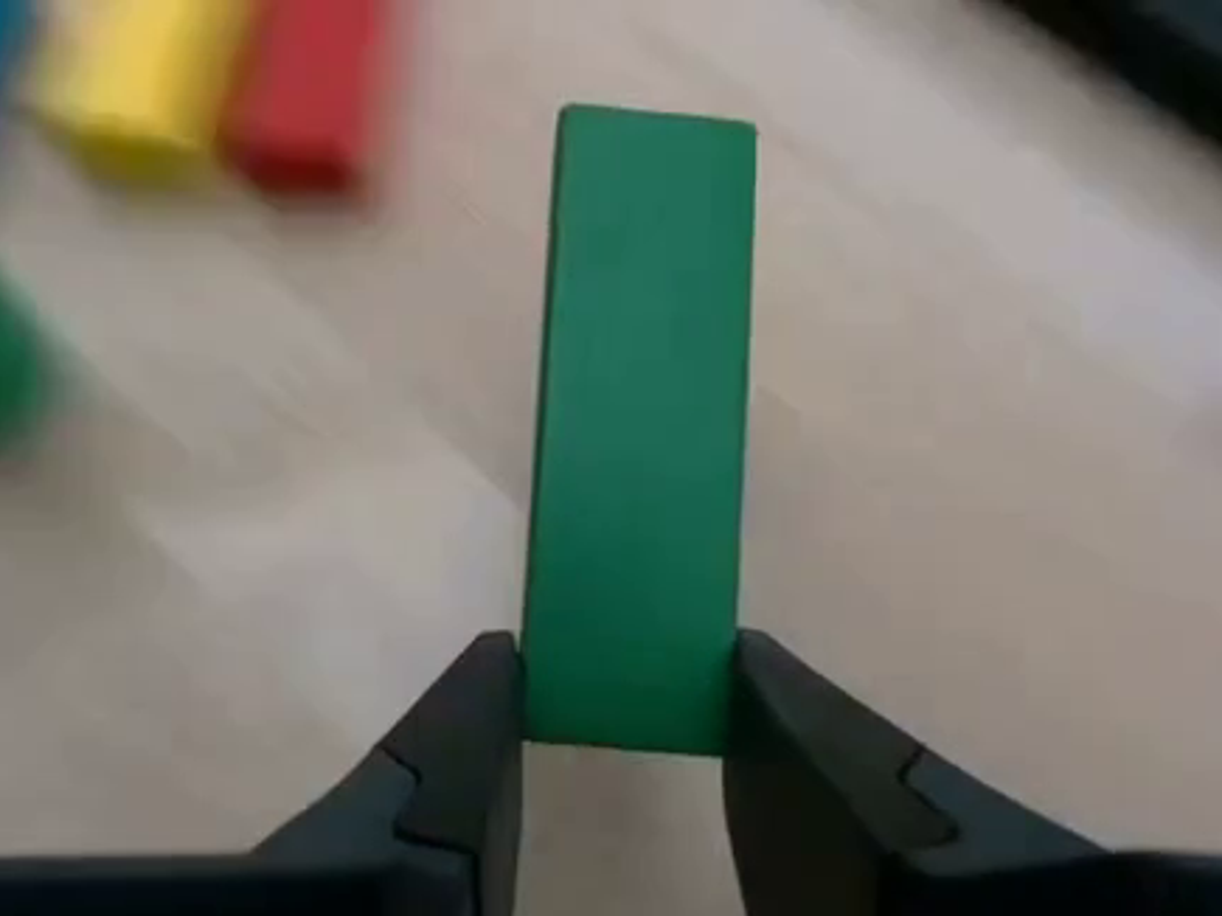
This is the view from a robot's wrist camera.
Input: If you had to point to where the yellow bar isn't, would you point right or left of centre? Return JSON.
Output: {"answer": "right"}
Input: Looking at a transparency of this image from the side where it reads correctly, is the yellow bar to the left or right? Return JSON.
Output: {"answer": "left"}
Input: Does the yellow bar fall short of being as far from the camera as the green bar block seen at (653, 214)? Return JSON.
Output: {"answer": "no"}
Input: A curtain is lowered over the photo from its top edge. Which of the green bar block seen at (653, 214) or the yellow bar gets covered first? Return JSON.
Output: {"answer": "the yellow bar"}
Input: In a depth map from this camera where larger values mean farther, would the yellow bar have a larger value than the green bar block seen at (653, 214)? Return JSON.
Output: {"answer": "yes"}
